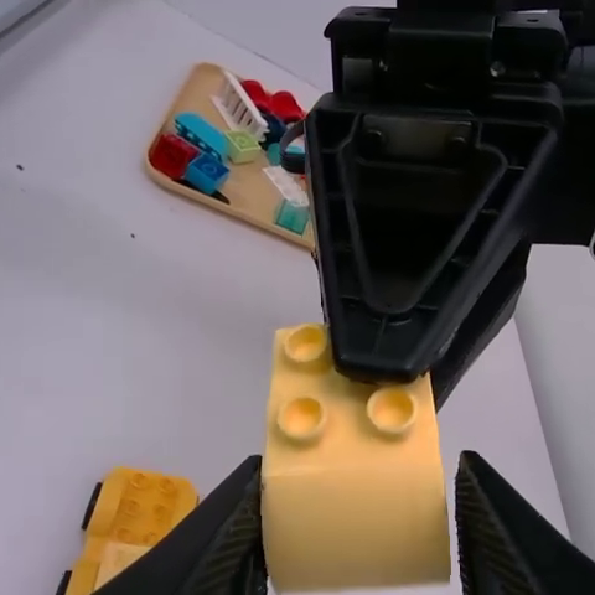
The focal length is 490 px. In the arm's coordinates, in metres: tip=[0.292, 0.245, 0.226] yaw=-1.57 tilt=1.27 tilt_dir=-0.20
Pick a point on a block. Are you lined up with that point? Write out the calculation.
Block: pixel (353, 495)
Going straight down, the gripper lands at: (365, 481)
Offset right in the picture ≈ -0.006 m
Offset up in the picture ≈ -0.006 m
Picture right, in the arm's axes = (cos(yaw), sin(yaw)) = (cos(-1.57), sin(-1.57)) = (0.001, -1.000)
Picture up, in the arm's axes = (-sin(yaw), cos(yaw)) = (1.000, 0.001)
Move = offset right × picture right + offset up × picture up = -0.006 × (0.001, -1.000) + (-0.006) × (1.000, 0.001) = (-0.006, 0.006) m
Target = tip + move = (0.292, 0.245) + (-0.006, 0.006) = (0.286, 0.251) m
Distance to move = √((-0.006)² + 0.006²) = 0.008 m
Lined up (within 0.02 m)? 0.008 < 0.02, so yes
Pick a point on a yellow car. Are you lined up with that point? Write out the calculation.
Yellow car: pixel (135, 507)
Going straight down, the gripper lands at: (365, 481)
Offset right in the picture ≈ -0.014 m
Offset up in the picture ≈ 0.069 m (as if seen from straight overhead; perspective puts the point's pixel below the landing spot)
Picture right, in the arm's axes = (cos(yaw), sin(yaw)) = (cos(-1.57), sin(-1.57)) = (0.001, -1.000)
Picture up, in the arm's axes = (-sin(yaw), cos(yaw)) = (1.000, 0.001)
Move = offset right × picture right + offset up × picture up = -0.014 × (0.001, -1.000) + 0.069 × (1.000, 0.001) = (0.069, 0.014) m
Target = tip + move = (0.292, 0.245) + (0.069, 0.014) = (0.361, 0.259) m
Distance to move = √(0.069² + 0.014²) = 0.070 m
Lined up (within 0.02 m)? 0.070 ≥ 0.02, so no
